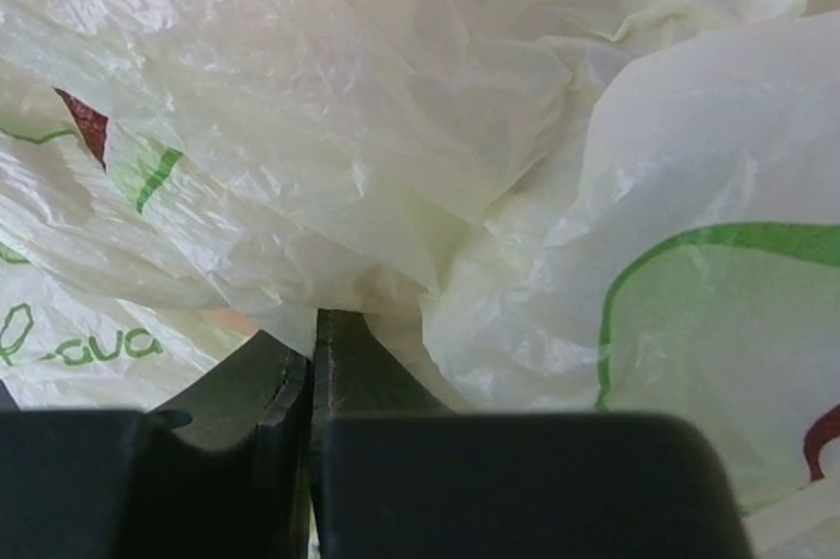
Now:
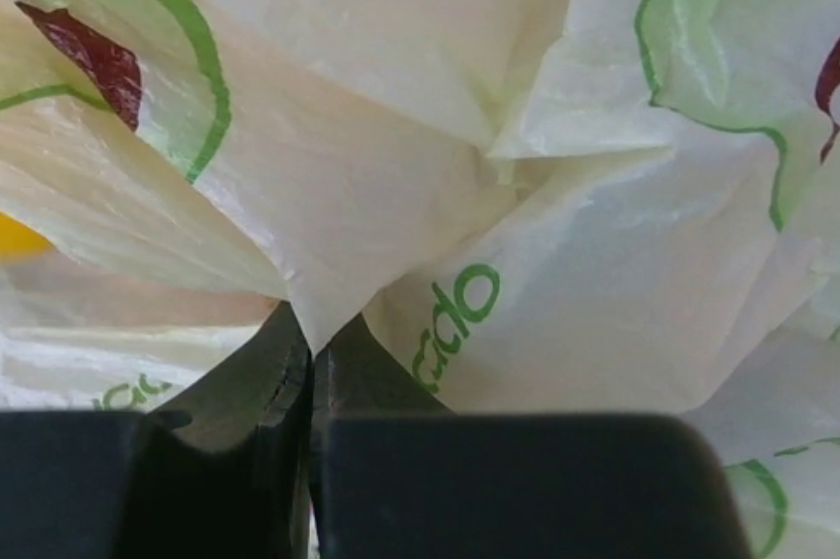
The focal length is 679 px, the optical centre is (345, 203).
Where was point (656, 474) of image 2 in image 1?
on the gripper
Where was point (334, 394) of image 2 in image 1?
on the gripper
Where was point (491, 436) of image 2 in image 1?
on the gripper
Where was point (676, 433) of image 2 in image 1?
on the gripper
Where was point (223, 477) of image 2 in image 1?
on the gripper
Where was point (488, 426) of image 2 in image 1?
on the gripper
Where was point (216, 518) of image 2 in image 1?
on the gripper
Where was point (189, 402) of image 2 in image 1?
on the gripper
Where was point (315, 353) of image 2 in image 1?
on the gripper
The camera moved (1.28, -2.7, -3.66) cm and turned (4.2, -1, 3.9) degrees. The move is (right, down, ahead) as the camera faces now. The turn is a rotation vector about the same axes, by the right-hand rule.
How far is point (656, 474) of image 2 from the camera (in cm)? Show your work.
Same point in image 1: it moves with the camera, so can't triangulate
Estimated depth ≈ 3.2 cm
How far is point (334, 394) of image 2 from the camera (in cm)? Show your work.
Same point in image 1: it moves with the camera, so can't triangulate
Estimated depth ≈ 8.5 cm
